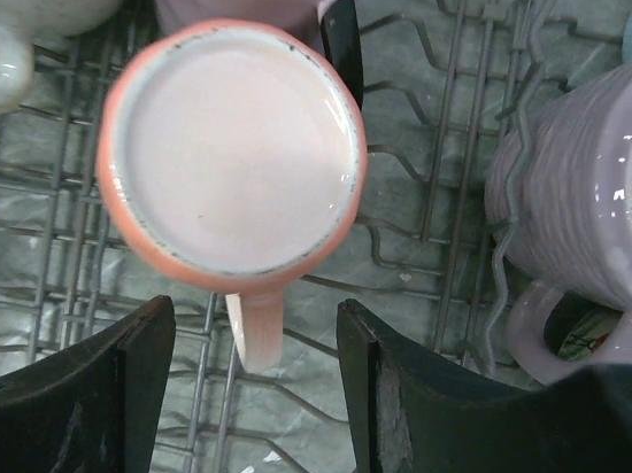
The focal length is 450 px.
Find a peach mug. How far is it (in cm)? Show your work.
Position in the image: (232, 168)
Endpoints: (136, 56), (325, 256)
Apparent size = √((325 − 136)² + (256 − 56)²) = 275 px
Physical size ≈ 7.9 cm
Distance = focal length × physical size ÷ apparent size = 450 × 7.9 ÷ 275 = 12.9 cm
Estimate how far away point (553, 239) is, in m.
0.170
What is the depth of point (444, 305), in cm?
22.9
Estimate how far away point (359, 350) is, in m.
0.112
